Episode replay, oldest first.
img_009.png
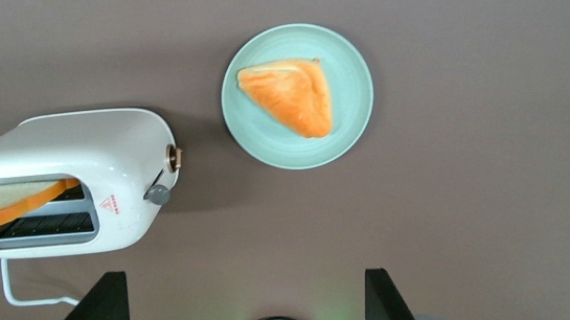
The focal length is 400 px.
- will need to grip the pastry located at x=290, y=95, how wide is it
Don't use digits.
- ten centimetres
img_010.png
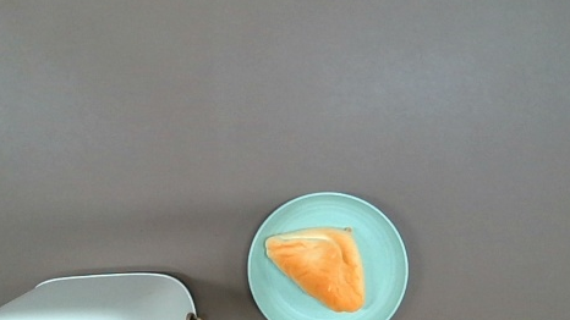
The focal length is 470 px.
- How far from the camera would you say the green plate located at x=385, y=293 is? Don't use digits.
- sixty centimetres
